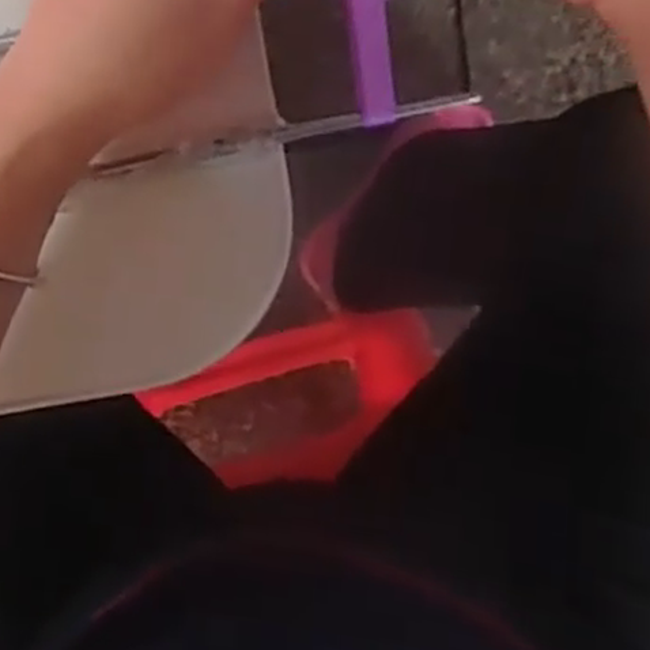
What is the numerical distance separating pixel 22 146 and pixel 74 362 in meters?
0.099

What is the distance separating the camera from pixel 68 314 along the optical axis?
0.339 metres

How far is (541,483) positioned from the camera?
1.812ft

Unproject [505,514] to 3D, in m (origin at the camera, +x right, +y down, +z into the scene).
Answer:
(0.095, 0.102, 0.553)

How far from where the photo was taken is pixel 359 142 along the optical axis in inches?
42.20

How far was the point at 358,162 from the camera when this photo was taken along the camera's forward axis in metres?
1.072

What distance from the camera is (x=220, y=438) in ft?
3.560

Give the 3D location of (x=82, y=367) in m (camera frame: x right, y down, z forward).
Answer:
(-0.087, 0.015, 0.341)

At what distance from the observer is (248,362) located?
90.8 centimetres

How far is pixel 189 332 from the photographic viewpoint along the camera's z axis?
347 mm

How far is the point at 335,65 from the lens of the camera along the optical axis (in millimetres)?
1069

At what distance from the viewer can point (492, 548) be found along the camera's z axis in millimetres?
552

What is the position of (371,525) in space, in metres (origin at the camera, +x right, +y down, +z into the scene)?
(0.025, 0.114, 0.573)
